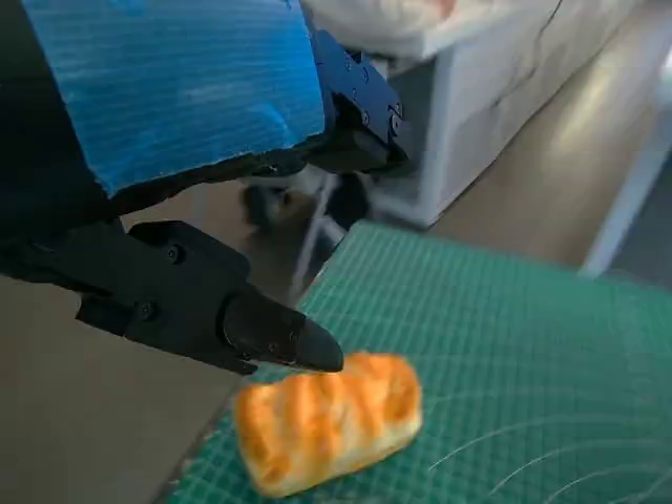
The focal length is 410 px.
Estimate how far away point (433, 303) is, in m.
0.350
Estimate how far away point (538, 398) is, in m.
0.282
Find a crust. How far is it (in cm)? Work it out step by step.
Location: (327, 420)
Edges: (240, 448), (421, 394)
Size in pixels = √((421 - 240)² + (448 - 394)²) = 189 px
Real size ≈ 9.9 cm
Distance from the camera = focal length × real size / size in pixels = 410 × 9.9 / 189 = 21.5 cm
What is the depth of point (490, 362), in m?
0.305
